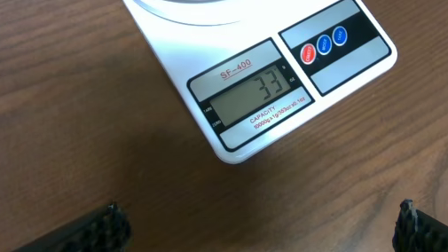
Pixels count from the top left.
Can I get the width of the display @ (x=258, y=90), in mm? Around 19 millimeters across.
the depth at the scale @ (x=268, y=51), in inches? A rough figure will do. The scale @ (x=268, y=51) sits about 8 inches away.
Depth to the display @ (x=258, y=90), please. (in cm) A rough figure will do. I'd estimate 19 centimeters.
